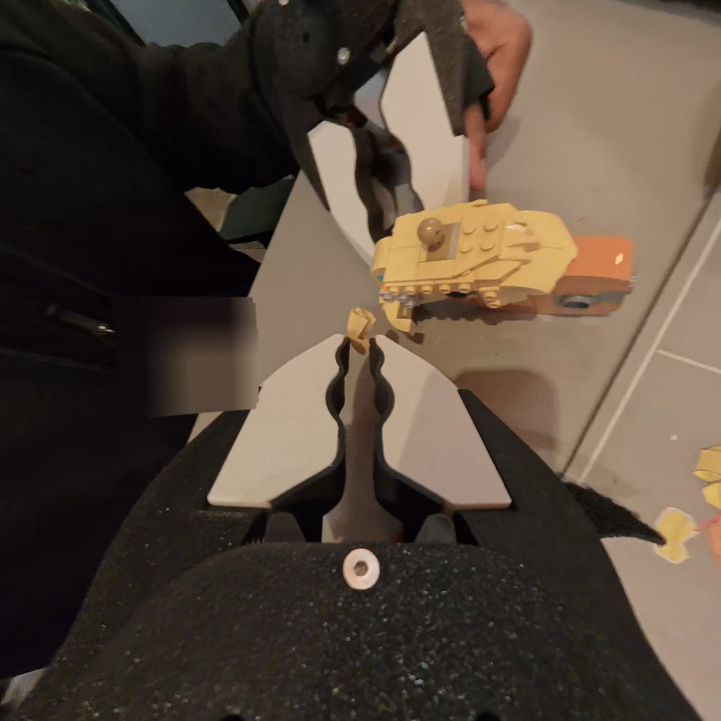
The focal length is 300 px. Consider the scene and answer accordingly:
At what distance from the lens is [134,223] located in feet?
0.752

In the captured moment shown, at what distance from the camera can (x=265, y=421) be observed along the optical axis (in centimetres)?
8.2

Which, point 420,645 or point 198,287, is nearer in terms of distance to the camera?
point 420,645

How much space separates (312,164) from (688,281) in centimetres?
18.9

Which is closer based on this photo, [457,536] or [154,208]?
[457,536]

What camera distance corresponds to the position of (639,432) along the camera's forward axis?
123mm

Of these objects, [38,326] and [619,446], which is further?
[38,326]

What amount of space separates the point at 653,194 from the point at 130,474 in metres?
0.356

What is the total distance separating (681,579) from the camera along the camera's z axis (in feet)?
0.348

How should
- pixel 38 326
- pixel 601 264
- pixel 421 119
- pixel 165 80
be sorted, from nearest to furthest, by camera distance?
pixel 601 264 < pixel 421 119 < pixel 38 326 < pixel 165 80

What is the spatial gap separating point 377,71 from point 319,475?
0.187m

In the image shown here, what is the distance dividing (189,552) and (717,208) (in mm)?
230

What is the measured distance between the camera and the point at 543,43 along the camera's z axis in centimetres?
20.9

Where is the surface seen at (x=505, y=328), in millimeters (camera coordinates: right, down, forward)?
(77, -17, 160)

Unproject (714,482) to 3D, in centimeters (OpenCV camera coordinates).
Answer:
(12.9, 4.4, 11.0)

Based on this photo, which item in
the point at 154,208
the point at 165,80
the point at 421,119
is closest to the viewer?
the point at 421,119

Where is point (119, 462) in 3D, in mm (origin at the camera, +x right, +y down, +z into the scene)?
(-168, 71, 211)

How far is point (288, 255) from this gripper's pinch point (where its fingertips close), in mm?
144

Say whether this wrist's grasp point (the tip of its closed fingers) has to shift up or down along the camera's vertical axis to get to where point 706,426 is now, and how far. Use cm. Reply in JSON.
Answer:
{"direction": "down", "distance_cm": 3.5}

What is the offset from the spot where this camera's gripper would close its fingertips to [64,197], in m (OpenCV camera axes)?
(-0.188, -0.094, 0.048)

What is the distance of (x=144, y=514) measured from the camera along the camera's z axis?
0.198ft

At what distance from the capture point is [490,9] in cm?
14.5

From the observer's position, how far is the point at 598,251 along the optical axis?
4.43 inches

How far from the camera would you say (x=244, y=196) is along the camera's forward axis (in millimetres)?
496

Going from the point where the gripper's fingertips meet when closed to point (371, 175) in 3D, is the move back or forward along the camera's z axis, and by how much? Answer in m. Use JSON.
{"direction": "forward", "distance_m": 0.026}

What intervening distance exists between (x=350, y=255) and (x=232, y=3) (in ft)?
2.585

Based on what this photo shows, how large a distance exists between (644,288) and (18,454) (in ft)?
1.113
